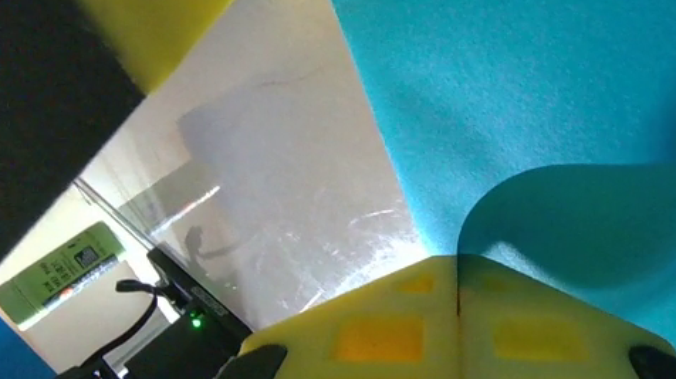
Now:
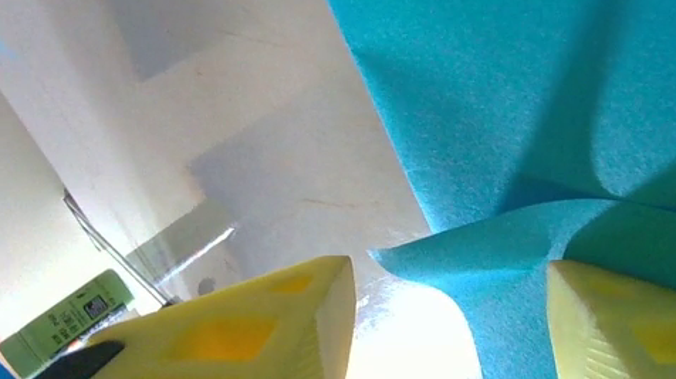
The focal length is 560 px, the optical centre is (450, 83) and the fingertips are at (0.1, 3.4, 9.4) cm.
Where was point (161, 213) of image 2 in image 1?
[151, 168]
